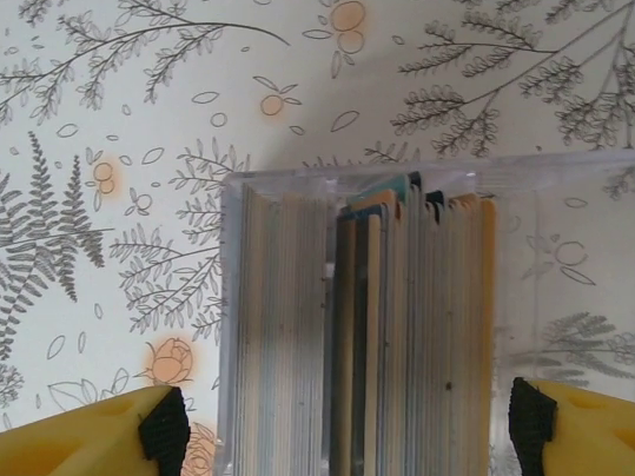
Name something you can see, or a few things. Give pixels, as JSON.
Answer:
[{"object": "credit cards", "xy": [398, 336]}, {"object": "clear box", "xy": [575, 301]}]

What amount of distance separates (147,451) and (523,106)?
0.142m

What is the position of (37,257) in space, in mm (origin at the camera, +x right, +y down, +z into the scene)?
(-121, 8, 204)

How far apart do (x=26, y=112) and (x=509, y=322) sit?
0.716 ft

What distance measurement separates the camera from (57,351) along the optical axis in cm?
19.9

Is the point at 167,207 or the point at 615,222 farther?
the point at 167,207

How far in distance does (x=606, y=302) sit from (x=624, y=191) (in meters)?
0.035

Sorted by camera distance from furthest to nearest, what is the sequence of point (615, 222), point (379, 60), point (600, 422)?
1. point (379, 60)
2. point (615, 222)
3. point (600, 422)

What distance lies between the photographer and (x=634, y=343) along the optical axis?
136 mm

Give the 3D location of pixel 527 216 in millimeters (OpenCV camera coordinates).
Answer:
(68, -7, 146)

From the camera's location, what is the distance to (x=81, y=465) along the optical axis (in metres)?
0.064

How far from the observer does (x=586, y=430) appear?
0.217 feet

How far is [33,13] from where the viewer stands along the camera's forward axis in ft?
0.688

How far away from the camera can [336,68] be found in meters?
0.167

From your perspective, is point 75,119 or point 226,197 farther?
point 75,119

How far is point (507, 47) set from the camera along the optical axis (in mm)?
149

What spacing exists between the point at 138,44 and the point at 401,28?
109 mm

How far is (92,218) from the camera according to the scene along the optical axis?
7.73 inches
